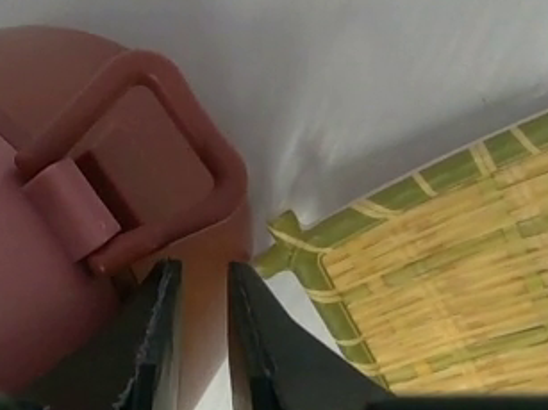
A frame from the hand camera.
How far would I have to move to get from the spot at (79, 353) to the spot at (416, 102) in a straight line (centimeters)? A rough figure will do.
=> Approximately 14 cm
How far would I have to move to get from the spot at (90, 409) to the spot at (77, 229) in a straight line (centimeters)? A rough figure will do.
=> Approximately 6 cm
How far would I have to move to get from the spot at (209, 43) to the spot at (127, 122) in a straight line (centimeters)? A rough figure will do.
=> Approximately 9 cm
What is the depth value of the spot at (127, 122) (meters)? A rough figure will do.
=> Approximately 0.14 m
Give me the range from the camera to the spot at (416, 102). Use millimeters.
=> Approximately 209 mm
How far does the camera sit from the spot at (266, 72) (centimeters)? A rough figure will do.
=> Approximately 22 cm
